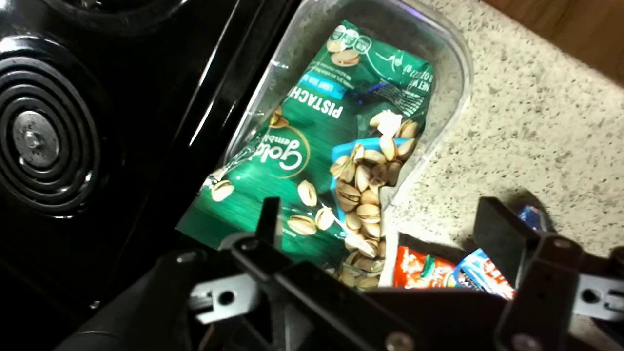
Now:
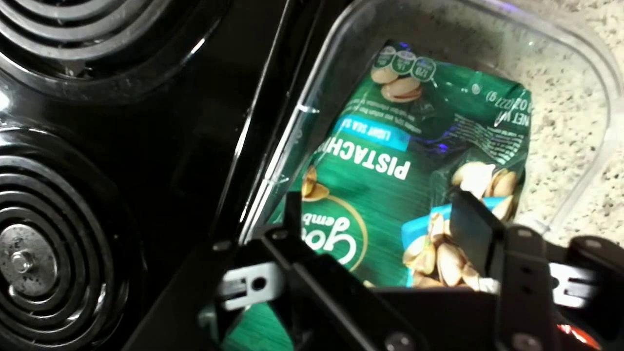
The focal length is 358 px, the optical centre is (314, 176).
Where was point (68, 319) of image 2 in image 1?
[61, 189]
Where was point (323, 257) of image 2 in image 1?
on the gripper
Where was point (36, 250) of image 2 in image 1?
[44, 133]
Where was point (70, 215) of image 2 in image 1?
[73, 111]
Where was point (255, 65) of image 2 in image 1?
[219, 26]
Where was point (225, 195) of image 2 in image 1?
[187, 116]
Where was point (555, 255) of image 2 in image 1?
on the gripper
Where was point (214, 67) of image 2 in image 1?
[191, 21]
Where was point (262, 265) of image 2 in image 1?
moved
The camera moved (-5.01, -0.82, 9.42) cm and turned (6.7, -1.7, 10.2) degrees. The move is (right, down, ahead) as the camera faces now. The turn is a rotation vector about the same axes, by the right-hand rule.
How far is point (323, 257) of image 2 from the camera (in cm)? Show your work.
In image 1: it moves with the camera, so can't triangulate
Depth: about 10.2 cm
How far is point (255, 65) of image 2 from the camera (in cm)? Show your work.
In image 1: (219, 26)
Lens distortion: small
With the camera's turn undone = (219, 26) rotated by (-6.7, 1.7, -10.2) degrees = (213, 91)
Shift in x = 213 - 255 = -42 px
Pixels from centre = 213 - 314 = -101 px
Depth = (focal length * move right - pixels from centre * move ahead) / shift = (358 * (-5.01) - (-101) * 9.42) / (-42) = (-1793.58 - (-951.42)) / (-42) = -842.16 / (-42) = 20.1 cm
